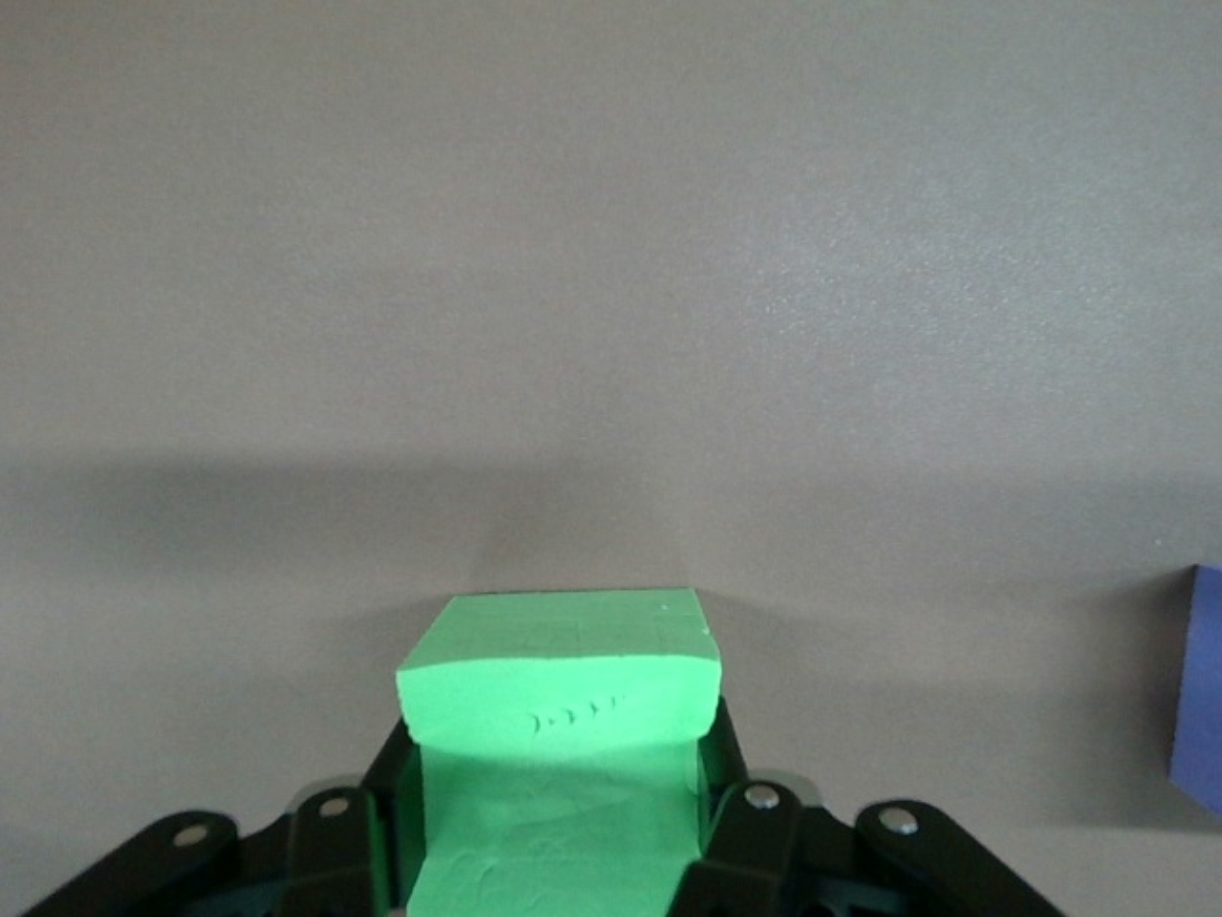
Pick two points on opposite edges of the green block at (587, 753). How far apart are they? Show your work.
Real span ≈ 5.0 cm
Edges: (422, 753), (695, 753)
Span in the image = 695 − 422 = 273 px
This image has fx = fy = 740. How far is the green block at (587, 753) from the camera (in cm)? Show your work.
Depth = focal length × real span / span in the image = 740 × 5.0 / 273 = 13.6 cm
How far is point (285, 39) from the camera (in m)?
0.184
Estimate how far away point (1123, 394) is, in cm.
18.8
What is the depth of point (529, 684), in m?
0.130
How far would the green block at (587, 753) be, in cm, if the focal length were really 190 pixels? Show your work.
Depth = focal length × real span / span in the image = 190 × 5.0 / 273 = 3.5 cm
